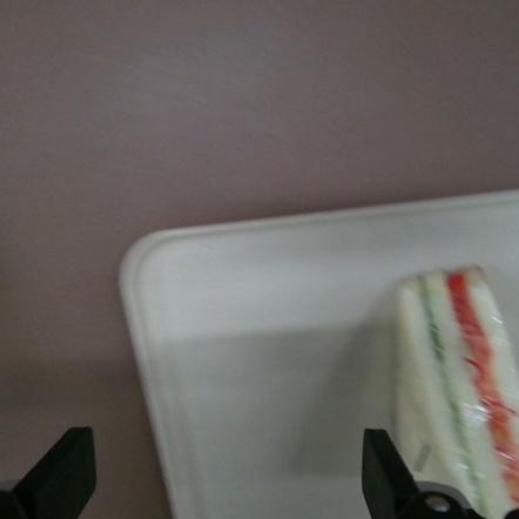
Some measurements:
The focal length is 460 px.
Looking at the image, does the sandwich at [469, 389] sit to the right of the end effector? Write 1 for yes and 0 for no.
1

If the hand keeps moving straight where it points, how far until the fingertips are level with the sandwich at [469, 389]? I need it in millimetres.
About 71 millimetres, forward only.

